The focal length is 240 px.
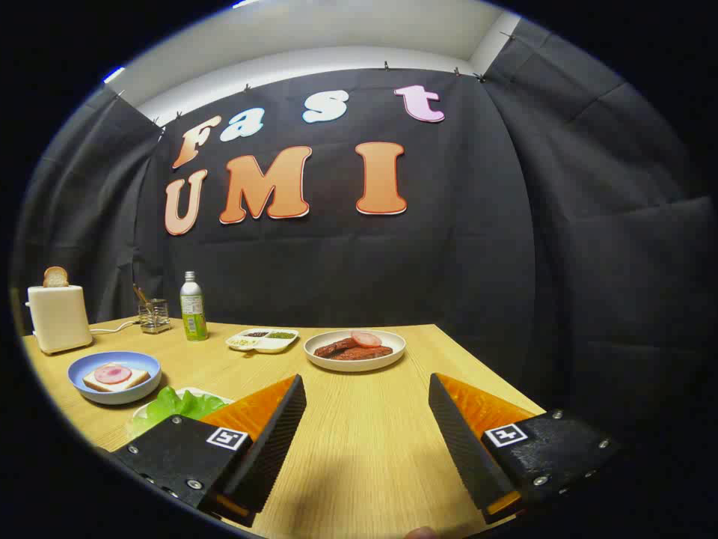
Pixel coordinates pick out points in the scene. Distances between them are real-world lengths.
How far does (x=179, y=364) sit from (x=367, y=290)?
1.827 ft

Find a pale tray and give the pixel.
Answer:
(143, 411)

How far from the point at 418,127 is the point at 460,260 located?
555mm

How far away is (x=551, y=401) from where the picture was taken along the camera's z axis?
499 mm

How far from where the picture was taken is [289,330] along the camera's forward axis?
24.58 inches

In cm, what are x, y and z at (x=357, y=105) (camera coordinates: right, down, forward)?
(-1.5, -71.4, 73.4)

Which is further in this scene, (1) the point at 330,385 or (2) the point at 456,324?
(2) the point at 456,324

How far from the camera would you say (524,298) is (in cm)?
65.9

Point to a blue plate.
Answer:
[114, 377]

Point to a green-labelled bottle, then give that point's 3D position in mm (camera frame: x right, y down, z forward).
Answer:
(192, 308), at (-422, 106, 510)

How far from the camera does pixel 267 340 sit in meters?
0.531

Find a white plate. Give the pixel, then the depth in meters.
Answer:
[354,349], 0.460 meters

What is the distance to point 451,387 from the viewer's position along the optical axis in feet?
0.377

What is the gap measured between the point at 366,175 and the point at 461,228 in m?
0.353

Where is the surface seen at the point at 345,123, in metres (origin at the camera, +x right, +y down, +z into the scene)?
(-0.055, -0.600, 0.735)

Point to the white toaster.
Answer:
(59, 317)

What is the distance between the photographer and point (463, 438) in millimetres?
70

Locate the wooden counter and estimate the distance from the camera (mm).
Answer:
(361, 449), 165 mm

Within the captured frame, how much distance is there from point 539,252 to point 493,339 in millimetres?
361

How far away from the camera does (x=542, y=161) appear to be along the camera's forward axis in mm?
551

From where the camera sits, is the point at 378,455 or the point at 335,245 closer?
the point at 378,455

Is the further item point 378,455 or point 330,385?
point 330,385

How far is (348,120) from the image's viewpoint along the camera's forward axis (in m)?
0.734
